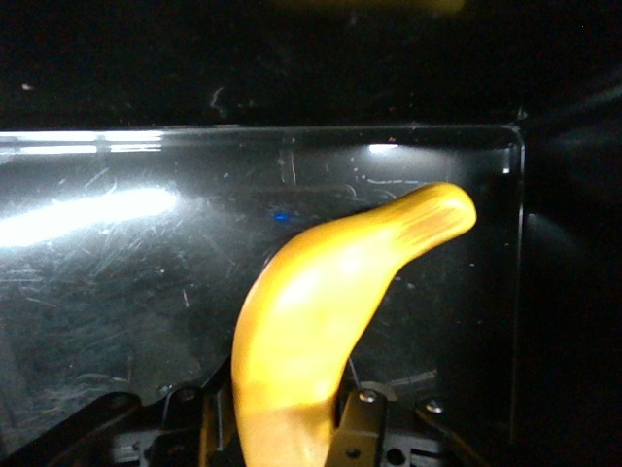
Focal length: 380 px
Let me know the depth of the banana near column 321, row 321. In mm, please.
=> 122
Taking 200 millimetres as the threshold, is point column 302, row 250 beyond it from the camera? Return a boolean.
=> False
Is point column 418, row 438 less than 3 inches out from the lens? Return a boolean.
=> False
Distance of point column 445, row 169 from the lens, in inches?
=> 6.0
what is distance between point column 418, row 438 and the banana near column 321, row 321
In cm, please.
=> 4.3
